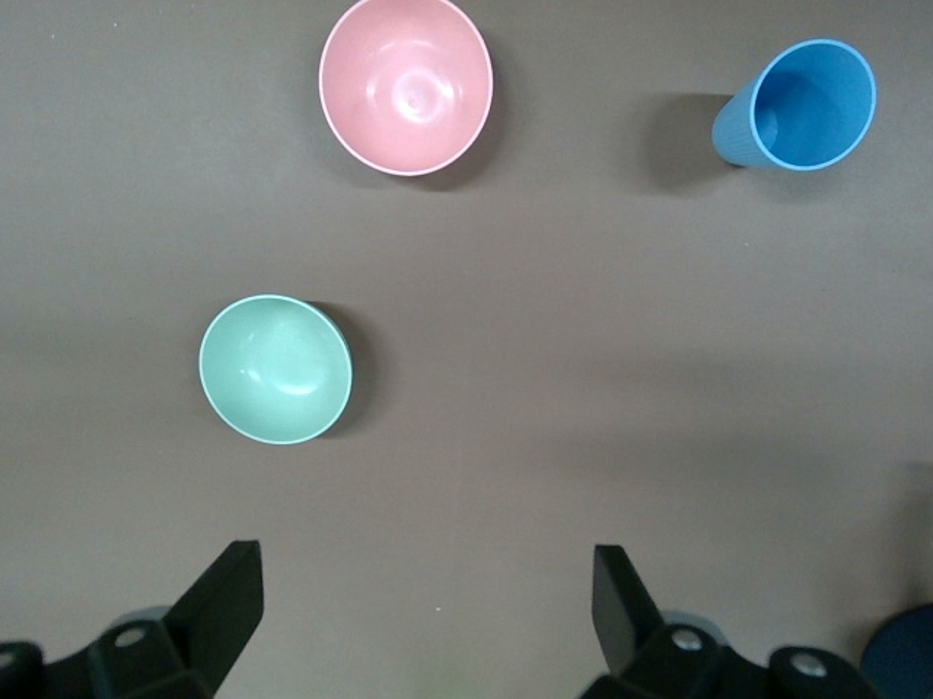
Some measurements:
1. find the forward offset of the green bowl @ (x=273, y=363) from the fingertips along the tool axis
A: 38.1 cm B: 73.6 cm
A
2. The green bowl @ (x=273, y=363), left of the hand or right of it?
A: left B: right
A
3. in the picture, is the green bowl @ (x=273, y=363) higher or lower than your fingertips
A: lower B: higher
B
